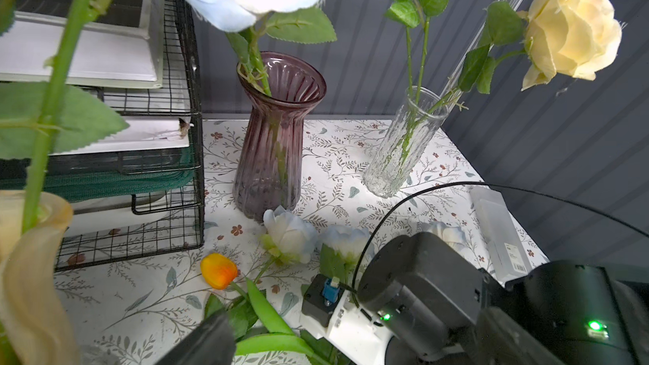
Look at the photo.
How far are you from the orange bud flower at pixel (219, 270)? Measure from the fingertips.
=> 28.0 cm
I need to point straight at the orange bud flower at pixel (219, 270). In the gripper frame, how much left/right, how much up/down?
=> left: 16.0 cm, down: 15.2 cm
